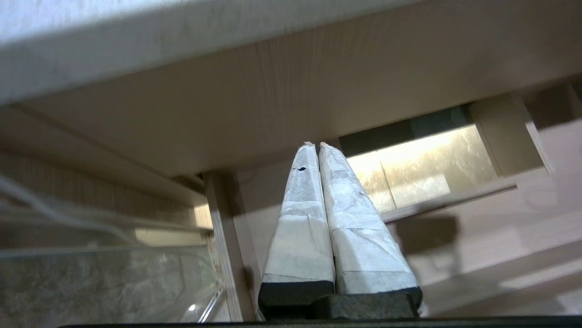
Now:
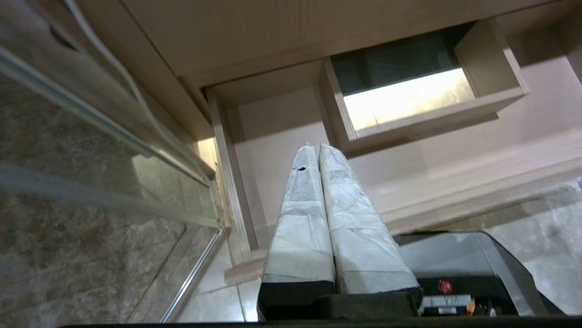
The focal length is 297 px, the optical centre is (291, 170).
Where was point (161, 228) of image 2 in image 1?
[158, 288]
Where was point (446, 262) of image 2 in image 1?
out of view
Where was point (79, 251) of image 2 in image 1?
[68, 312]
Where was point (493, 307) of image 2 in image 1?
out of view
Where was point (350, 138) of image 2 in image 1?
hidden
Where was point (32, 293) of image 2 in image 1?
out of view
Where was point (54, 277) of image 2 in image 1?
out of view
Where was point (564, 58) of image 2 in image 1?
out of view
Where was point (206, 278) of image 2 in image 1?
out of view
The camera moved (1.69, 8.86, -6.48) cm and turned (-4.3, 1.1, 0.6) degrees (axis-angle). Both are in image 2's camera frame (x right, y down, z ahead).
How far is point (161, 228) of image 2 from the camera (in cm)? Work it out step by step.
In image 1: (158, 288)
Lens distortion: small
Without the rotation = (158, 288) rotated by (4.3, -1.1, -0.6) degrees = (156, 265)
Disparity in y = 265 − 228 = 37 px
Pixels from centre = 265 − 170 = 95 px
Depth = (focal length × move down − pixels from centre × move ahead) ÷ disparity = (297 × 8.86 − 95 × (-6.48)) ÷ 37 = (2631.42 − (-615.6)) ÷ 37 = 3247.02 ÷ 37 = 87.8 cm
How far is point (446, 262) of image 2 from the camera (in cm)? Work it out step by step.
In image 1: out of view, so can't triangulate
Depth by eye ≈ 67.4 cm
